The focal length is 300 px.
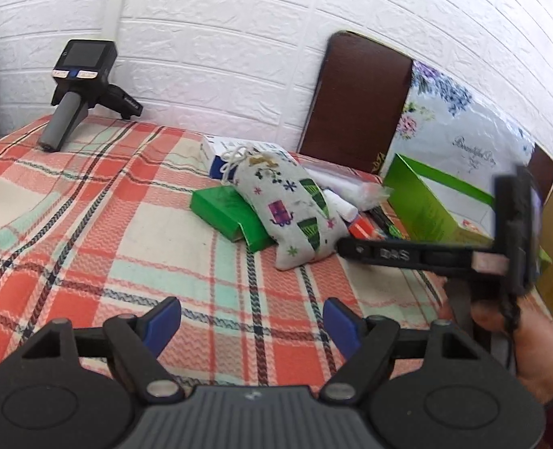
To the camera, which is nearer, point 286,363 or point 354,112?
point 286,363

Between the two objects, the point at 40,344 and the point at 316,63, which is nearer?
the point at 40,344

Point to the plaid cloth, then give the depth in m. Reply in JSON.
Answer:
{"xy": [57, 222], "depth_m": 0.212}

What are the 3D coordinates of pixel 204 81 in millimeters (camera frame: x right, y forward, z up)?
(-119, 468, 249)

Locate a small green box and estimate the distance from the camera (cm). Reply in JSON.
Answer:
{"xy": [227, 210], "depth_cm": 26.1}

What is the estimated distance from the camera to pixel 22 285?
14.6 cm

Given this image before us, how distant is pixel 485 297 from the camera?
0.554 feet

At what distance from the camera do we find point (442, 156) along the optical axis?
1.865ft

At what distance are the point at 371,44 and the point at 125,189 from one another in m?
0.462

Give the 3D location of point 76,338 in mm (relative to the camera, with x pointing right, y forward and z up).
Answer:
(-63, 75, -36)

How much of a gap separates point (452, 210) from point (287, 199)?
16.38 inches

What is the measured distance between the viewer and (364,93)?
491 mm

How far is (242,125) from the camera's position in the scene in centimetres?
52.1

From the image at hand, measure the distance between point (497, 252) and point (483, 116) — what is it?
0.549 metres

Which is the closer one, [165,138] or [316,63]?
[165,138]

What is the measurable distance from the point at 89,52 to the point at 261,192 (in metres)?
0.332

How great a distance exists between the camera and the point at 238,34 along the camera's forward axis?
1.411 ft

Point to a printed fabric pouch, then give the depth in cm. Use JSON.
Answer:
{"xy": [291, 214], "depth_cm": 25.8}

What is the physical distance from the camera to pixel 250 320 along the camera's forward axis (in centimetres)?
20.1

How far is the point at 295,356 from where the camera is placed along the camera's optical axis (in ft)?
0.608
